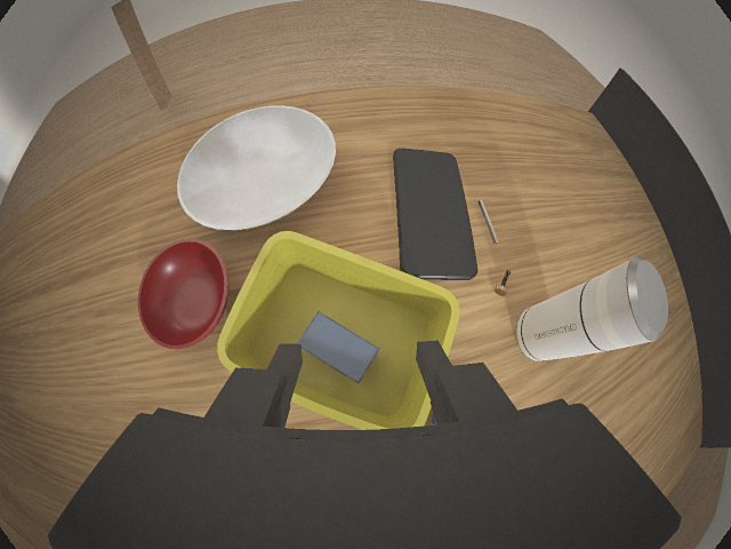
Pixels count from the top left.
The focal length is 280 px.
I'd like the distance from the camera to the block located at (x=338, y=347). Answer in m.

Close to 0.180 metres.

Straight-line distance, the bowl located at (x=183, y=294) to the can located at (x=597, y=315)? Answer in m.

My estimate is 0.321 metres.

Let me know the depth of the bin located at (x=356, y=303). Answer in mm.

That's 223 millimetres.

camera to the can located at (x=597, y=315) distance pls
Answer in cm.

The depth is 12.6 centimetres.

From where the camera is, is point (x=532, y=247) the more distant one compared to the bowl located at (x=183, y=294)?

yep

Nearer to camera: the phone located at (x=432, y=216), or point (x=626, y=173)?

The phone located at (x=432, y=216) sits closer.

